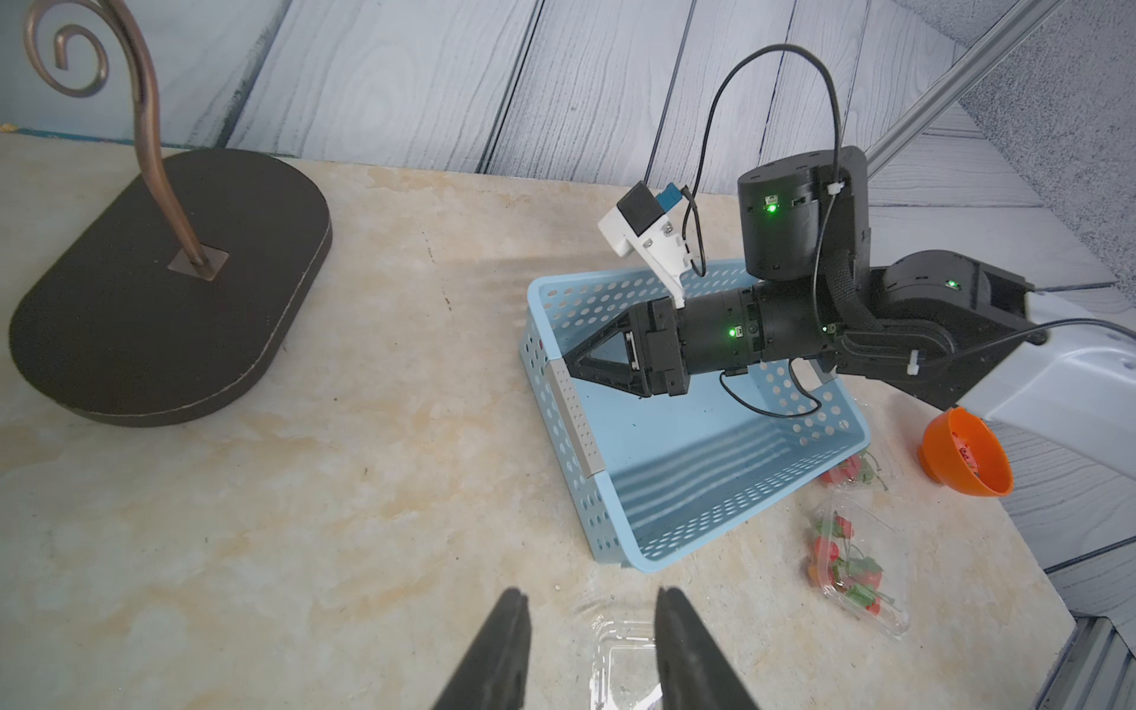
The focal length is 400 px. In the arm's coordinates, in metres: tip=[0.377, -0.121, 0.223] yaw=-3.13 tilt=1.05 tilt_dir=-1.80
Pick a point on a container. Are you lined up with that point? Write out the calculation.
Container: at (858, 565)
Where the gripper would land if lowered straight down: (455, 608)
Offset right in the picture ≈ 0.372 m
Offset up in the picture ≈ 0.035 m
Picture right, in the arm's axes = (cos(yaw), sin(yaw)) = (cos(-3.13), sin(-3.13)) = (-1.000, -0.012)
Picture up, in the arm's axes = (-sin(yaw), cos(yaw)) = (0.012, -1.000)
Move = offset right × picture right + offset up × picture up = 0.372 × (-1.000, -0.012) + 0.035 × (0.012, -1.000) = (-0.372, -0.039) m
New position = tip + move = (0.377, -0.121) + (-0.372, -0.039) = (0.005, -0.160) m
Length of the move = √((-0.372)² + (-0.039)²) = 0.374 m
Lined up (within 0.02 m)? 0.374 ≥ 0.02, so no
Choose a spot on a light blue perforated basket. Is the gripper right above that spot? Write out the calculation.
Light blue perforated basket: at (672, 467)
Where the gripper would land if lowered straight down: (455, 608)
Offset right in the picture ≈ 0.179 m
Offset up in the picture ≈ 0.107 m
Picture right, in the arm's axes = (cos(yaw), sin(yaw)) = (cos(-3.13), sin(-3.13)) = (-1.000, -0.012)
Picture up, in the arm's axes = (-sin(yaw), cos(yaw)) = (0.012, -1.000)
Move = offset right × picture right + offset up × picture up = 0.179 × (-1.000, -0.012) + 0.107 × (0.012, -1.000) = (-0.178, -0.109) m
New position = tip + move = (0.377, -0.121) + (-0.178, -0.109) = (0.199, -0.230) m
Length of the move = √((-0.178)² + (-0.109)²) = 0.209 m
Lined up (within 0.02 m)? 0.209 ≥ 0.02, so no
